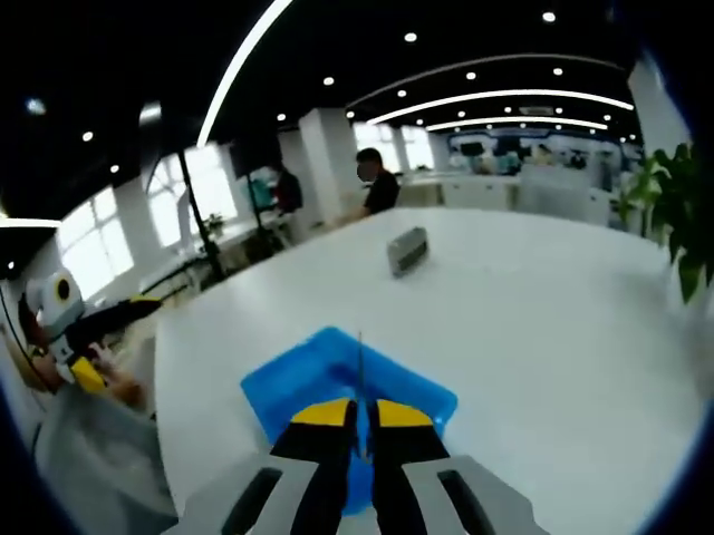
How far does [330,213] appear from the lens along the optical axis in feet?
13.00

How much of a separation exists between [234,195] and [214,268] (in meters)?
3.44

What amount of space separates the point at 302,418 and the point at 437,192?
358.2 cm

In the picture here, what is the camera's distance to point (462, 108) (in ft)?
12.95

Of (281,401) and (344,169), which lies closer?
(281,401)

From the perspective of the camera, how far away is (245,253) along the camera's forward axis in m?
2.41

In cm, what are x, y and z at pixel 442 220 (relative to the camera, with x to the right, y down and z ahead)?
(30.0, -23.6, 81.0)

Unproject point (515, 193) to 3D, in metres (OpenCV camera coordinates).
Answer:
(1.729, -1.014, 2.076)

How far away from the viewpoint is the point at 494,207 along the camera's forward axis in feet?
6.71

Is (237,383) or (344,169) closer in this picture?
(237,383)

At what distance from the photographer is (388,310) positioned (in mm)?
367

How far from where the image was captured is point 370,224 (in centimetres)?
94.2

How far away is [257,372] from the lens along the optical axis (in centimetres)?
21.3

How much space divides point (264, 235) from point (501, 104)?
5344 mm

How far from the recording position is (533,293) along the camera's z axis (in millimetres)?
311

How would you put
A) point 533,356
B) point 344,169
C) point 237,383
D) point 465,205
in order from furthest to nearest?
1. point 344,169
2. point 465,205
3. point 237,383
4. point 533,356

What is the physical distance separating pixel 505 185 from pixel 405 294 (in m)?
2.23

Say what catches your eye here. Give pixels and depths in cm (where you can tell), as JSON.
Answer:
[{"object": "container", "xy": [296, 385], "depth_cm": 24.2}, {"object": "tweezers", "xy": [359, 373]}]
